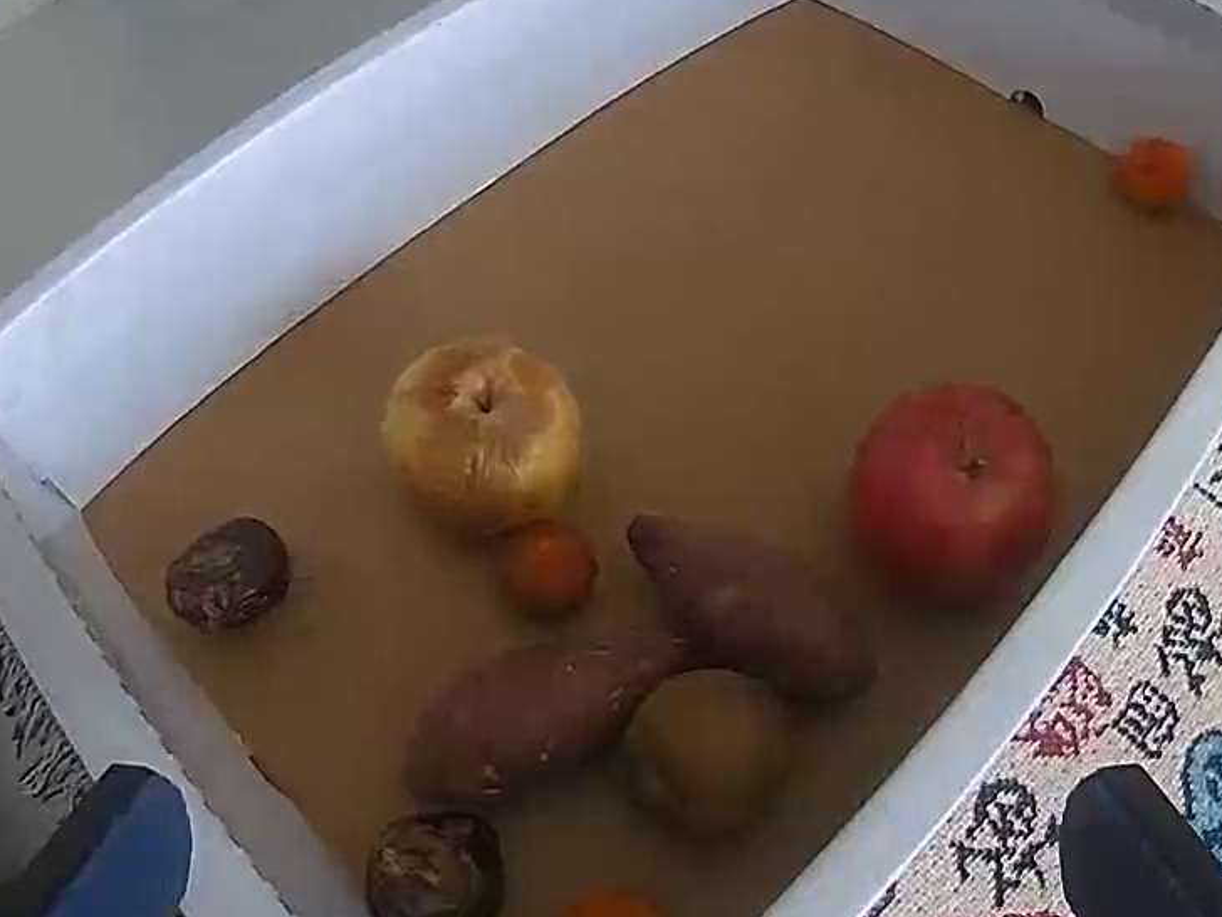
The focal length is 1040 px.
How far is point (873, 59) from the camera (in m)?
0.471
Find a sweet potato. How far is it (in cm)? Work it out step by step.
Position in the image: (747, 605)
Opposite edges: (642, 567), (873, 658)
Size in pixels = √((873 - 642)² + (658 - 567)²) = 248 px
Physical size ≈ 7.3 cm
Distance from the camera = focal length × physical size / size in pixels = 1040 × 7.3 / 248 = 30.6 cm
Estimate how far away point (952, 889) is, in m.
0.276
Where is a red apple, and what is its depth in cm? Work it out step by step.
Position in the image: (952, 491)
Opposite edges: (953, 383), (953, 605)
Size in pixels = 605 - 383 = 222 px
Physical size ≈ 6.6 cm
Distance from the camera = focal length × physical size / size in pixels = 1040 × 6.6 / 222 = 30.9 cm
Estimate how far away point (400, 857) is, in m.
0.267
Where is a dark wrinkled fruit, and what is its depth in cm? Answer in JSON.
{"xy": [234, 575], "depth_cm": 31.7}
